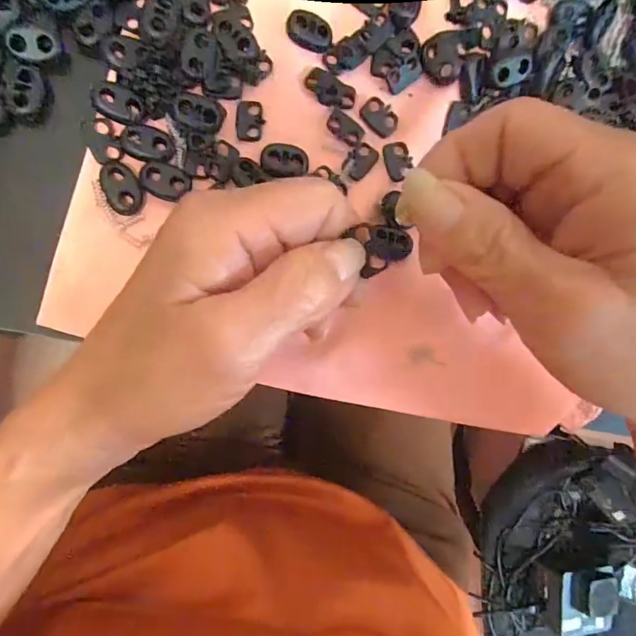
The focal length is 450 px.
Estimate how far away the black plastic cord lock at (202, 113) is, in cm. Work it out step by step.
Edges: (173, 105), (224, 120)
Actual size ≈ 2.3 cm
Size in the image = √((224 - 173)² + (120 - 105)²) = 53 px
Distance from the camera = focal length · actual size / size in the image = 450 · 2.3 / 53 = 19.5 cm
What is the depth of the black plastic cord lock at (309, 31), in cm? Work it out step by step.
Edges: (286, 31), (332, 31)
Actual size ≈ 2.1 cm
Size in the image = 332 - 286 = 46 px
Distance from the camera = focal length · actual size / size in the image = 450 · 2.1 / 46 = 20.5 cm
